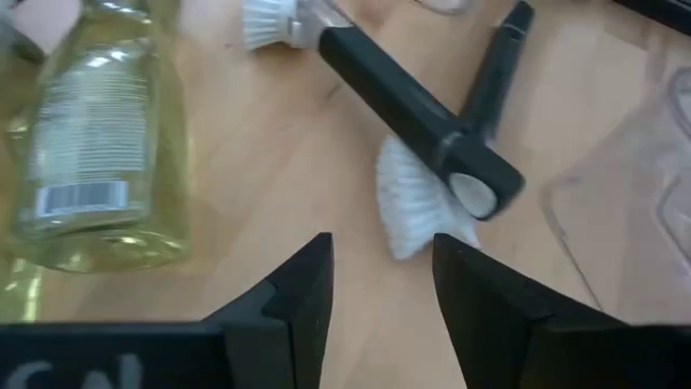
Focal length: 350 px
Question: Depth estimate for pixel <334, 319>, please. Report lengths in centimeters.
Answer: 20.6 centimetres

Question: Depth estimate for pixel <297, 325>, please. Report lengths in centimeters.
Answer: 6.3 centimetres

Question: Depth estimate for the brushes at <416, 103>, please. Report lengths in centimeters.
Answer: 20.9 centimetres

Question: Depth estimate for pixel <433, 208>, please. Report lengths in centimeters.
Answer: 21.1 centimetres

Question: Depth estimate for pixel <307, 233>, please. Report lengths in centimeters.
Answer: 22.6 centimetres

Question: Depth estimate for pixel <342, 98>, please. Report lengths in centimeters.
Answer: 28.3 centimetres

